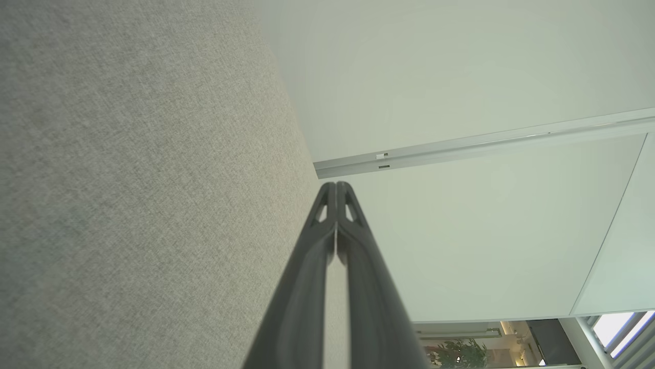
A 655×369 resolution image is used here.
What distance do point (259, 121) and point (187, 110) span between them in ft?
0.348

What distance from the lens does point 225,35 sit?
0.254m

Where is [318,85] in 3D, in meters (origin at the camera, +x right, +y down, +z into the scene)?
(-0.028, -0.250, 0.701)

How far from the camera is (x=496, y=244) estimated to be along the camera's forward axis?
950 mm

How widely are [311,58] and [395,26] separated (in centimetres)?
22.2

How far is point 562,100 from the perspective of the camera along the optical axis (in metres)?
0.658

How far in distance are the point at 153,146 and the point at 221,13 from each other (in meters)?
0.176

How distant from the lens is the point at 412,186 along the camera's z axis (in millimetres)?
861

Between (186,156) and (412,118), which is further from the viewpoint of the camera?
(412,118)

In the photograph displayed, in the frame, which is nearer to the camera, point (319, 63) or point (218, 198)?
point (218, 198)

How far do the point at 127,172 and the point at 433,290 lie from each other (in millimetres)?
1290

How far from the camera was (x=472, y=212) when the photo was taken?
2.906ft

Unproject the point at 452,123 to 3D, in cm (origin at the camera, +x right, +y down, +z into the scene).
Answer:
(36.2, -14.9, 72.7)

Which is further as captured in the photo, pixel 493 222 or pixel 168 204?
pixel 493 222

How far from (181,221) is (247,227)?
7.6 cm

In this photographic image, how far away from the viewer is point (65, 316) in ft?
0.349

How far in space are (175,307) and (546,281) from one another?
1.392 m

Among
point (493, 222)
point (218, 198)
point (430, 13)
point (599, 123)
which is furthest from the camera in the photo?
point (493, 222)

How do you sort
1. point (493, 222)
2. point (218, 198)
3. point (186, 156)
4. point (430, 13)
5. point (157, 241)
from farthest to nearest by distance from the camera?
point (493, 222) > point (430, 13) > point (218, 198) > point (186, 156) > point (157, 241)

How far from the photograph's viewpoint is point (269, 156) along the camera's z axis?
303mm

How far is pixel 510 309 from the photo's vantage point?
1148 millimetres

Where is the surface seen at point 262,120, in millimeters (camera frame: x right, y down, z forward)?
(-79, -65, 298)

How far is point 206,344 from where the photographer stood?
17.7 cm
